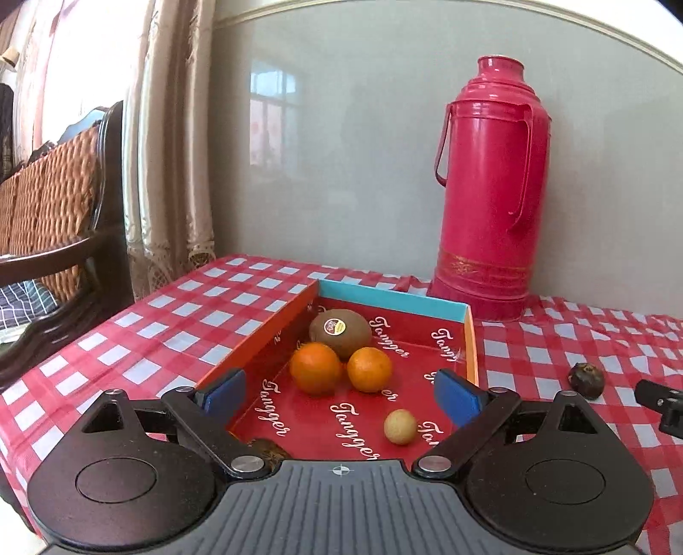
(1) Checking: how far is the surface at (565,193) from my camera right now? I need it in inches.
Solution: Around 17.1 in.
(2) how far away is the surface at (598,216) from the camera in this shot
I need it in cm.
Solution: The surface at (598,216) sits about 42.3 cm away.
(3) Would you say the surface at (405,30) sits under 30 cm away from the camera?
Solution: no
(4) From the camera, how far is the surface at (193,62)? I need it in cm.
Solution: That's 46.4 cm.
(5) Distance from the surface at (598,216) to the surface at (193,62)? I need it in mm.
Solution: Roughly 830 mm.
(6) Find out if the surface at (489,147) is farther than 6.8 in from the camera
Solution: yes
